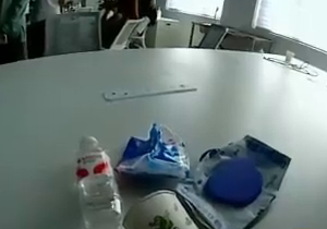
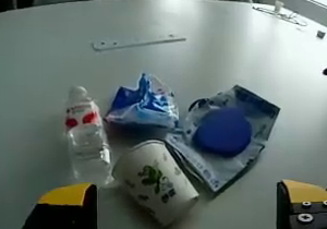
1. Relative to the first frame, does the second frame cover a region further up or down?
down
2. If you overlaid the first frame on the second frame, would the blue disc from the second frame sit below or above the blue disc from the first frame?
above
